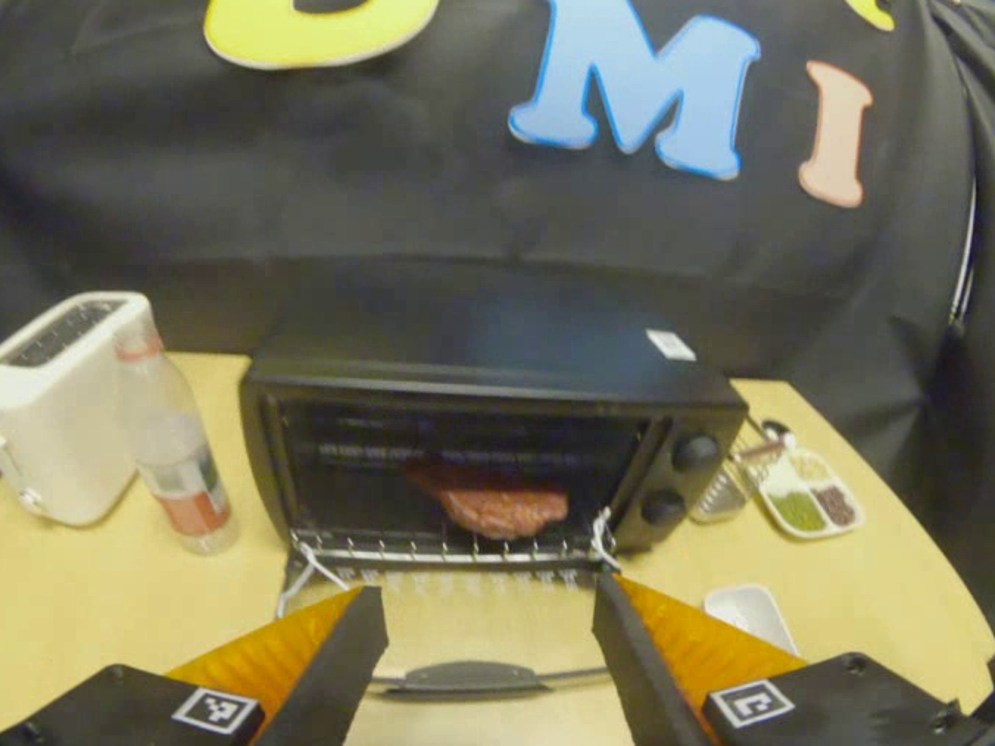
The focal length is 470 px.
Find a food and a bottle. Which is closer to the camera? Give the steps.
Food: pixel (507, 508), depth: about 35.0 cm
Bottle: pixel (159, 412), depth: about 27.3 cm
Depths: 27.3 < 35.0
Answer: bottle
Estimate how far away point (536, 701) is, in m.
0.267
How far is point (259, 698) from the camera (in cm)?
7.2
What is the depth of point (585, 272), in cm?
63.1
